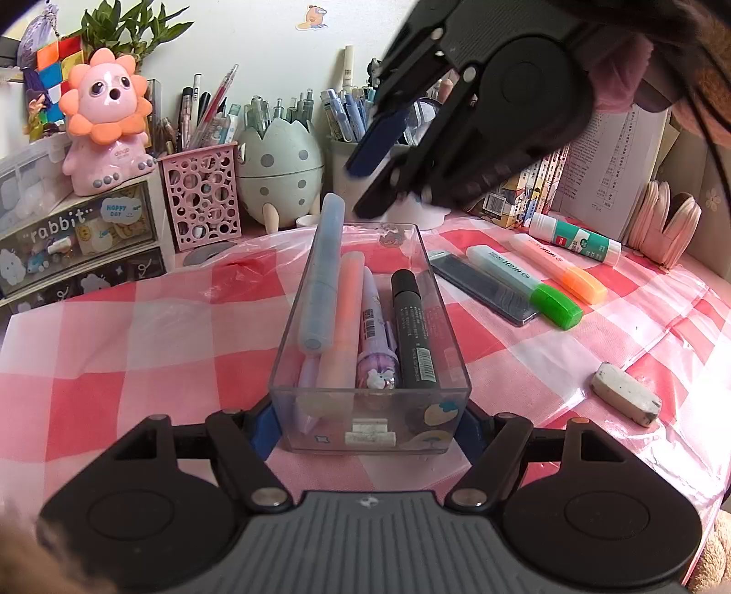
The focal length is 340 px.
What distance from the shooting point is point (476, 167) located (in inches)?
4.30

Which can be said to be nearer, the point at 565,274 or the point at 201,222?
the point at 565,274

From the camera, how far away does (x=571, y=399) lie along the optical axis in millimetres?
166

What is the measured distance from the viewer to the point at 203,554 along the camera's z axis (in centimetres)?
4.3

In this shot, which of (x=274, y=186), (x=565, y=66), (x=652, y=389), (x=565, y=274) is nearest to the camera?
(x=565, y=66)

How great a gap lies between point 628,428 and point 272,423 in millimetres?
189

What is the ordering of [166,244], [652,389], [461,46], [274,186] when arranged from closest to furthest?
1. [461,46]
2. [652,389]
3. [166,244]
4. [274,186]

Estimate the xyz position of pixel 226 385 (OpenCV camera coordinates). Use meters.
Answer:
(-0.075, 0.037, 0.168)

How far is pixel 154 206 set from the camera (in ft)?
0.661

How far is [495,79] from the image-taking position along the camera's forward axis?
0.094 metres

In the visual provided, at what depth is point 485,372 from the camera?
0.610ft

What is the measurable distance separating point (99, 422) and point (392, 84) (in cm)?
23.5

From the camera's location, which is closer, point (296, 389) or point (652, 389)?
point (296, 389)

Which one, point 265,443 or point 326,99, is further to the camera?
point 326,99

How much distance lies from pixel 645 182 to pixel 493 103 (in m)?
0.418

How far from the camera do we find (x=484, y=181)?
0.112m

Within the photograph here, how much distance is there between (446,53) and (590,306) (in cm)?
23.0

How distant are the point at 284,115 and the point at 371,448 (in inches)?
13.67

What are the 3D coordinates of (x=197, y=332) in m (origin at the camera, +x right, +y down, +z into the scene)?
(-0.109, 0.010, 0.198)

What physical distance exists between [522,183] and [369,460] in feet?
1.150

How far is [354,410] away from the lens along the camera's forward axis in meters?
0.119

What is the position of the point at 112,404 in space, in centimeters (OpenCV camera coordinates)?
(-13.8, 4.7, 14.1)

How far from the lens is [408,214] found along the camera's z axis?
12.97 inches
